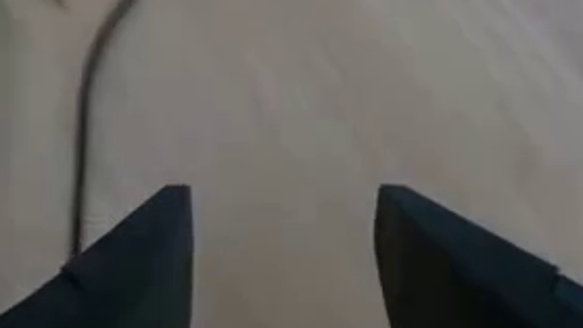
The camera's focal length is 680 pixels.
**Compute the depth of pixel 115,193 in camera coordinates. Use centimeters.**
16.3cm

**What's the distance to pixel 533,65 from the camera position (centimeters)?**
19.7cm

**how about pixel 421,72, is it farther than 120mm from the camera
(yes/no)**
Yes

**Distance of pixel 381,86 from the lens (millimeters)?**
185mm

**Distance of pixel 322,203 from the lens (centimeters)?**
17.5cm

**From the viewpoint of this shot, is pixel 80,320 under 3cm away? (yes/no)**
No

